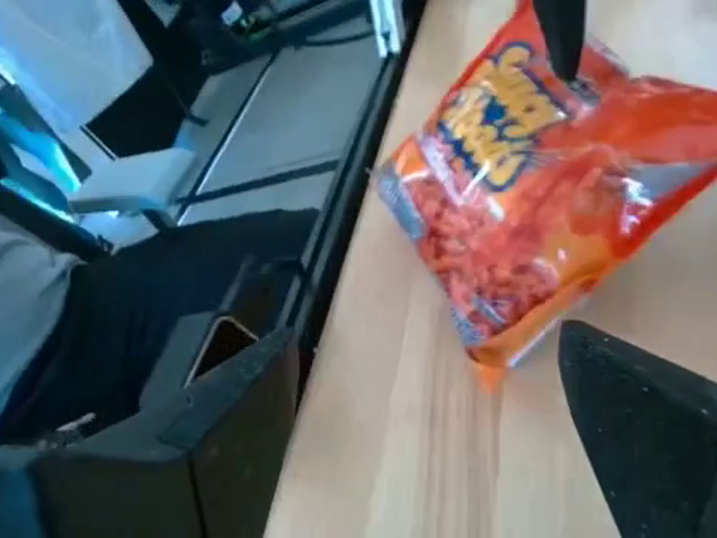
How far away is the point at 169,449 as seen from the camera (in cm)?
5.7

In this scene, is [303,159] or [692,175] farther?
[303,159]

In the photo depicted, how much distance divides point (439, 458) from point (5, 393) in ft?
1.69

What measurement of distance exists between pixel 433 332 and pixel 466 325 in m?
0.04

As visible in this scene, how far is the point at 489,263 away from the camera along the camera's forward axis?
0.17m

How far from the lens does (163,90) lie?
2.18 m

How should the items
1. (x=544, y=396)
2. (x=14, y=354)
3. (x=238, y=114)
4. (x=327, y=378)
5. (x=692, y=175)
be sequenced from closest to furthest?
1. (x=692, y=175)
2. (x=544, y=396)
3. (x=327, y=378)
4. (x=14, y=354)
5. (x=238, y=114)

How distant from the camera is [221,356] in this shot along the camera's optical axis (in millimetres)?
205

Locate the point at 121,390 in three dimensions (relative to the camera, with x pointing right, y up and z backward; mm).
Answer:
(-256, -132, -533)

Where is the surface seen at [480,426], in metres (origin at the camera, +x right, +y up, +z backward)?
(0.045, -0.058, -0.177)

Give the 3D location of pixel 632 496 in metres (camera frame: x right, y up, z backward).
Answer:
(0.045, -0.038, -0.078)

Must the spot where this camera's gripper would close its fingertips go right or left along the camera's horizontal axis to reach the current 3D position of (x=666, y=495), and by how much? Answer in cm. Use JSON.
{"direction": "right", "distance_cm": 3.1}

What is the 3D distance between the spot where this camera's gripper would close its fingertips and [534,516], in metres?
0.08

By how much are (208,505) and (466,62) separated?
351 mm

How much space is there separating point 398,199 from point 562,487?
12.6cm

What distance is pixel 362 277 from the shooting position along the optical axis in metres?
0.26

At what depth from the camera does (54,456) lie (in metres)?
0.04

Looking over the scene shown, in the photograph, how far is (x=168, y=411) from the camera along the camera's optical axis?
0.221 feet

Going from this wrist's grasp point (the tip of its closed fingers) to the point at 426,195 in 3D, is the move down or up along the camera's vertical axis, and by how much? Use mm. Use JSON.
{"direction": "up", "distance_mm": 48}

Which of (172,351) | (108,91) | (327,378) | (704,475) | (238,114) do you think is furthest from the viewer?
(238,114)

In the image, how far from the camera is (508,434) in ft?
0.56

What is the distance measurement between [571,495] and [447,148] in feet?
0.44

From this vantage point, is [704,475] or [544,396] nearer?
[704,475]

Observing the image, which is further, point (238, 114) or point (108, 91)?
point (238, 114)

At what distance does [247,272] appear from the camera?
0.794 ft

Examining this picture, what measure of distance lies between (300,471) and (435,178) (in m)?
0.13

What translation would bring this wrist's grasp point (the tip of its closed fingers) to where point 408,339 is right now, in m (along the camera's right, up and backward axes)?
(0.008, -0.014, -0.109)
